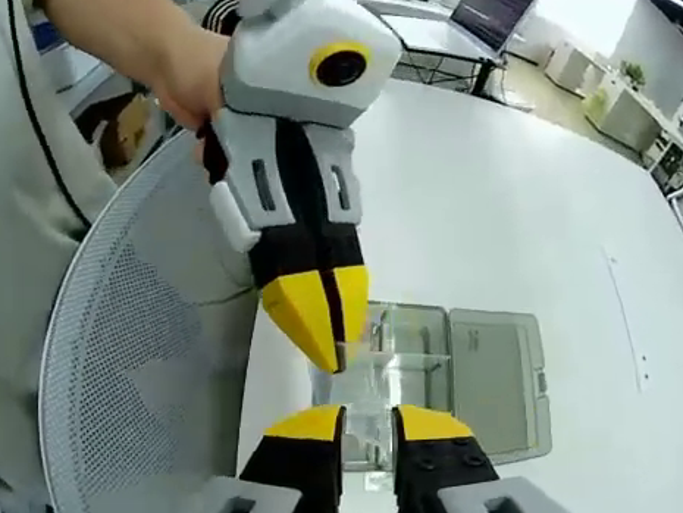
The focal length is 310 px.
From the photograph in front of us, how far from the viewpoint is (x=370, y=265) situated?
0.38 meters

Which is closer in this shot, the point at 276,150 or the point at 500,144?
the point at 276,150

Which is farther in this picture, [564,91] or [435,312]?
[564,91]

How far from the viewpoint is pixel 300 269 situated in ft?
0.42

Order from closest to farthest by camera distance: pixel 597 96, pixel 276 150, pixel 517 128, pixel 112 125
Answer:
pixel 276 150, pixel 517 128, pixel 112 125, pixel 597 96

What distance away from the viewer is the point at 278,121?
14.4cm

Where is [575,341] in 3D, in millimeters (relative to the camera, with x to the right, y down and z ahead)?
(327, 118, 332)

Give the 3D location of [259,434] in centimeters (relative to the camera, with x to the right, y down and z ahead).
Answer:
(-8.3, 17.3, 26.0)

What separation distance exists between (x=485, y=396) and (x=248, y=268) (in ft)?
1.01

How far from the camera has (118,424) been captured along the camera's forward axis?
181 mm

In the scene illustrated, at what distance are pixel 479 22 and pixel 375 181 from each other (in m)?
0.70

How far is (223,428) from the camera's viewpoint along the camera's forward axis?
0.27 m

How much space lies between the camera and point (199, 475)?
0.23m

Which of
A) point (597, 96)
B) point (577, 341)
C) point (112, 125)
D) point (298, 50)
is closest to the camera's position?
point (298, 50)

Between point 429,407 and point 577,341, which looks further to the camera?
point 577,341

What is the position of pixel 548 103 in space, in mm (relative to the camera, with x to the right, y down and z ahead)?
(2296, -1762, 2604)

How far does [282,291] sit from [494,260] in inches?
14.19

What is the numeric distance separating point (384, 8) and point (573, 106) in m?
2.95

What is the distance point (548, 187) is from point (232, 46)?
2.019 ft

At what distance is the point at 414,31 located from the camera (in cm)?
68.9

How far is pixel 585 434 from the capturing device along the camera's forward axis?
0.26 meters

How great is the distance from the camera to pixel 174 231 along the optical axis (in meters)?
0.27

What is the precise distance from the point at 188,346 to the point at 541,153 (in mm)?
762
